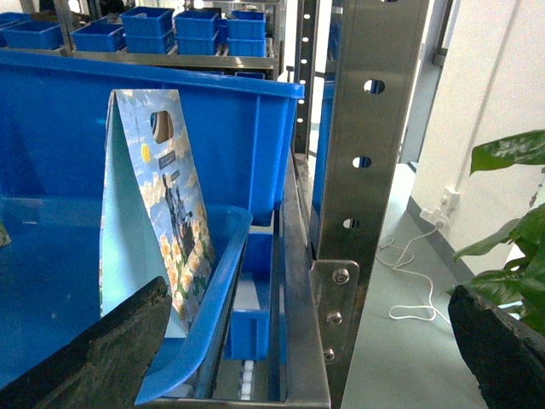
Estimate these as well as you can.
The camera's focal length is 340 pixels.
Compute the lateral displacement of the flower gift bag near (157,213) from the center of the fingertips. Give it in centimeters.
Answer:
Should be 8.3 centimeters left.
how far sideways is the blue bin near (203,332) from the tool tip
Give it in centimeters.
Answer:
5.4 centimeters left, roughly.
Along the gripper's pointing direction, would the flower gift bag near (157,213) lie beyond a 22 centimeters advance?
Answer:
No
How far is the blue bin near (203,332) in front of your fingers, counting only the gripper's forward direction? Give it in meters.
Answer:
0.057 meters more.
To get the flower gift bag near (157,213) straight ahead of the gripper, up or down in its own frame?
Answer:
Move down.
